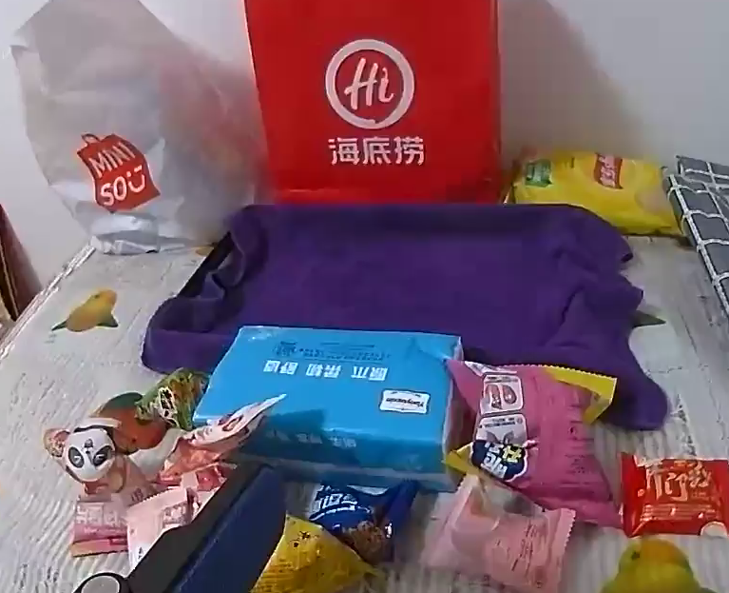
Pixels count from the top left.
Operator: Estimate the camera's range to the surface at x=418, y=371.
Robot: 33.3 cm
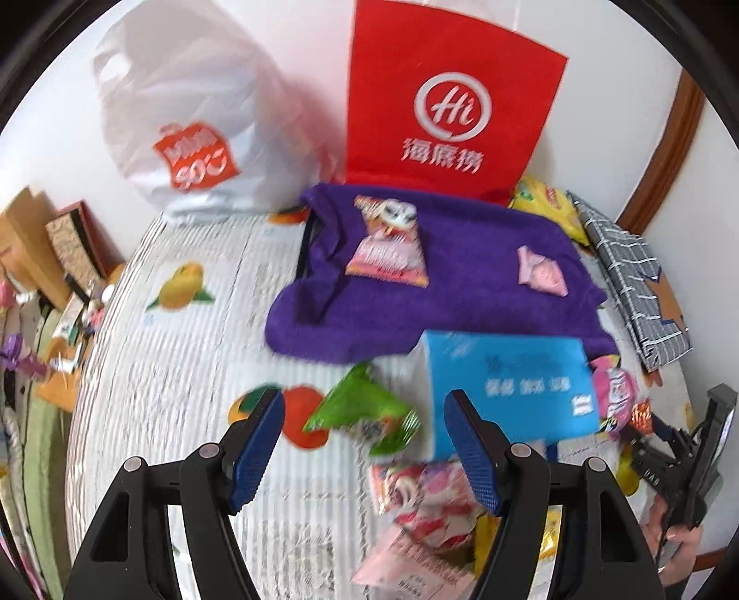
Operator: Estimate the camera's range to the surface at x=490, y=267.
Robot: 30.4 cm
